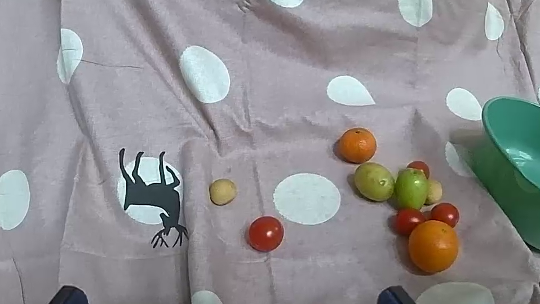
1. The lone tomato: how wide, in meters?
0.032
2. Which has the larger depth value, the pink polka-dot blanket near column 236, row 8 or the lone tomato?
pink polka-dot blanket
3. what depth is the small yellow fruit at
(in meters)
0.336
